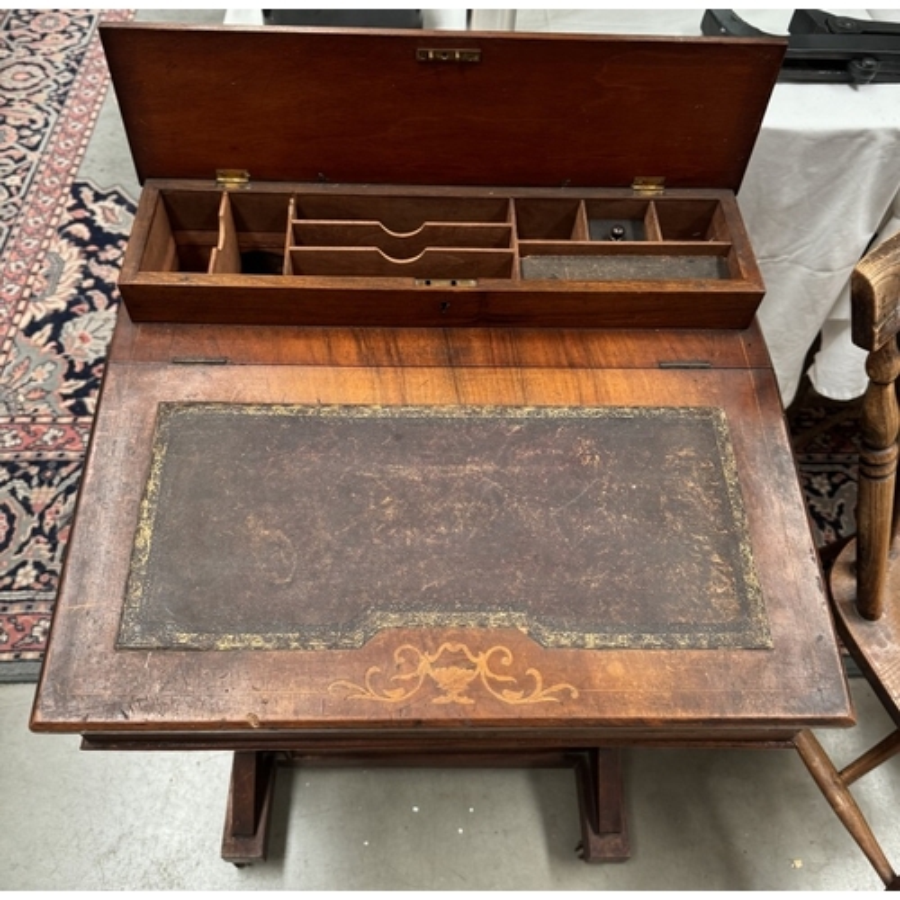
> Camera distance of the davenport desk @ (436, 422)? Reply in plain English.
Roughly 1067 mm.
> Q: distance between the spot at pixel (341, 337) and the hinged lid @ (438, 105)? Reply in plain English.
About 205 mm, straight-line.
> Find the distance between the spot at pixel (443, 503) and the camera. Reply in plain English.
Depth: 1034 mm.
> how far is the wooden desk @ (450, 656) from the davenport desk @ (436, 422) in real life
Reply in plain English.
About 194 mm apart.
